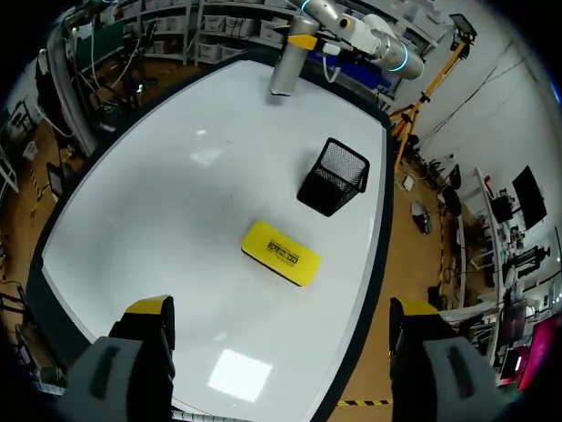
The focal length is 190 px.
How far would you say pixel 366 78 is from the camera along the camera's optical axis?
4.315ft

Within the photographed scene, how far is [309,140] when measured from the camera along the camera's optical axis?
1.350 ft

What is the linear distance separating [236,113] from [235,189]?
0.694 ft

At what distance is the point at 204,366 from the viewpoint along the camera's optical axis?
18.1cm

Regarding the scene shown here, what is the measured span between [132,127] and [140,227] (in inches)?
10.24

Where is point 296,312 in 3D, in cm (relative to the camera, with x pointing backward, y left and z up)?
(-24.9, -2.2, -14.6)

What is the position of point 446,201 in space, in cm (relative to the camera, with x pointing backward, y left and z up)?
(-117.7, -141.3, 9.6)

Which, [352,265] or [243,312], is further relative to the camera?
[352,265]

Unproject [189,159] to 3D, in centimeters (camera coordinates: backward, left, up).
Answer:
(-31.2, 16.6, 9.4)

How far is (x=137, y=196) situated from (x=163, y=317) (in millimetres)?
280

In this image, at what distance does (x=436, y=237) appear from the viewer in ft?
5.166

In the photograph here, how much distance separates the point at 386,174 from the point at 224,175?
0.395 metres

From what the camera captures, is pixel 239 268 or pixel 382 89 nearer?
pixel 239 268

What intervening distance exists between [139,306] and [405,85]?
7.921 feet

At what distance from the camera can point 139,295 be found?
198 mm

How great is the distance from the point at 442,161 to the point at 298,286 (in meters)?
2.974

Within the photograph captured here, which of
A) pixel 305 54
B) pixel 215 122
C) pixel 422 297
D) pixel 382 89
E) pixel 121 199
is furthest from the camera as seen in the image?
pixel 382 89

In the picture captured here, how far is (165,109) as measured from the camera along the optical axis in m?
0.354

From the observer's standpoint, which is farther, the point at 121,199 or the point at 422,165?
the point at 422,165

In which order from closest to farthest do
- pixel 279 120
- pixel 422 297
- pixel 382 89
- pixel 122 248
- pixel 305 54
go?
1. pixel 122 248
2. pixel 305 54
3. pixel 279 120
4. pixel 422 297
5. pixel 382 89

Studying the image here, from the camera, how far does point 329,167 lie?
31.7 cm

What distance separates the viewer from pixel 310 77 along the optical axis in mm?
588

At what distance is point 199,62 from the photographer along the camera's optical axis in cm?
180.1
